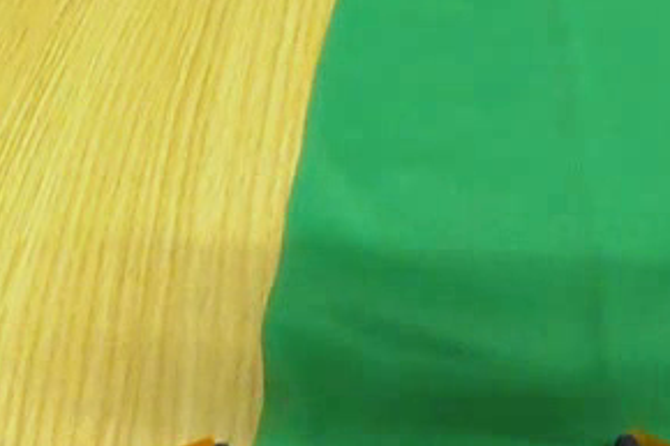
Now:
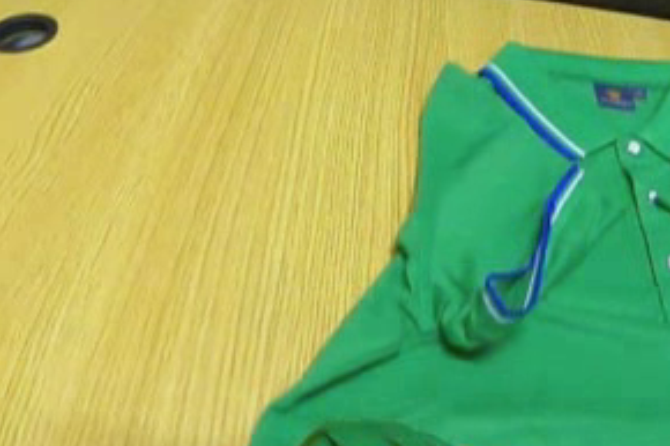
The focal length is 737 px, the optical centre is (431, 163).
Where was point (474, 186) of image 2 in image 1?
out of view
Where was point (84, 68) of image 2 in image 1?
out of view
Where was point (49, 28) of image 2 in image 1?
out of view
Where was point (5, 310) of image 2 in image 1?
out of view
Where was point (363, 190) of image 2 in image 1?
out of view
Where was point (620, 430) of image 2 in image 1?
out of view
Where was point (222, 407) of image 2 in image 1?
out of view
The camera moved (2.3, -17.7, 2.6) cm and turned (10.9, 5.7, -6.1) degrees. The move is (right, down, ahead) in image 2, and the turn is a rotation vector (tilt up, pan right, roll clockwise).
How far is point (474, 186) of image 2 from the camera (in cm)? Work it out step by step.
In image 1: out of view, so can't triangulate
Depth ≈ 36.7 cm
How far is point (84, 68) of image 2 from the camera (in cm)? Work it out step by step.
In image 1: out of view, so can't triangulate
Depth ≈ 43.0 cm
